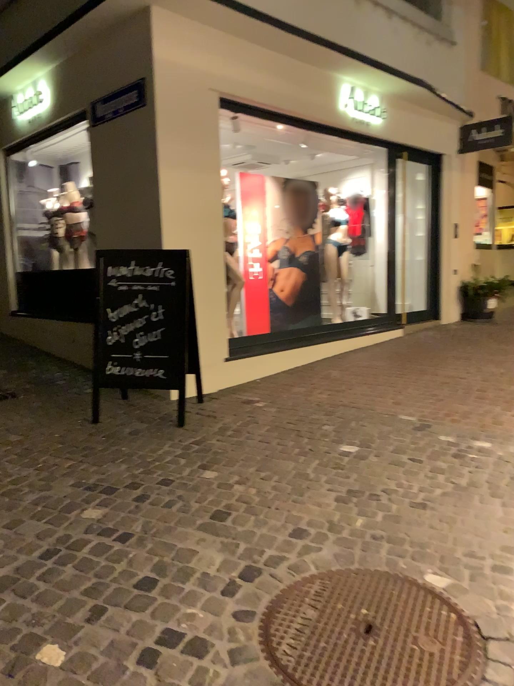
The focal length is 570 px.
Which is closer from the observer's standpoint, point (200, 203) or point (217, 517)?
point (217, 517)

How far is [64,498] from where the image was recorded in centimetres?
288

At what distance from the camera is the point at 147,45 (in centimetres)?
431

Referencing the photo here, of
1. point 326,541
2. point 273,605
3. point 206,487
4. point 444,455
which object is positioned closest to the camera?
point 273,605

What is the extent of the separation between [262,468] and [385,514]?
79 cm

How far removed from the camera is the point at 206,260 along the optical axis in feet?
15.8

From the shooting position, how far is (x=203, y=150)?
4.73 metres

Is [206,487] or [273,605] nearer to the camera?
[273,605]

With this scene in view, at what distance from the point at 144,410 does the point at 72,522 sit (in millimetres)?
1676

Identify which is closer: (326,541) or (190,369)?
(326,541)

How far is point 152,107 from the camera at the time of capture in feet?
14.3

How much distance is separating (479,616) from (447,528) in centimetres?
60

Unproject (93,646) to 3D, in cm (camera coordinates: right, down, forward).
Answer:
(-53, 101, 185)

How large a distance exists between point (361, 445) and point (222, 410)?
1.22 metres

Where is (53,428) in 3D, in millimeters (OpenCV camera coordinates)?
(-1387, 639, 3885)

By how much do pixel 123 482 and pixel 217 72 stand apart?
3478 mm

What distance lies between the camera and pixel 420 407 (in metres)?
4.27

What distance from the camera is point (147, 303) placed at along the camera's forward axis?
399cm

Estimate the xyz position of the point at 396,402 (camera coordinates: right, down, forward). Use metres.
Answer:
(1.09, 0.52, 4.41)

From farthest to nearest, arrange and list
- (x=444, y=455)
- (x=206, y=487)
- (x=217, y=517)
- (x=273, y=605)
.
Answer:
(x=444, y=455) > (x=206, y=487) > (x=217, y=517) > (x=273, y=605)

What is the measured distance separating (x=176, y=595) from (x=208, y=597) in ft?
0.40

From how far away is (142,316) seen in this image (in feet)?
13.1

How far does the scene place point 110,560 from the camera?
7.66ft
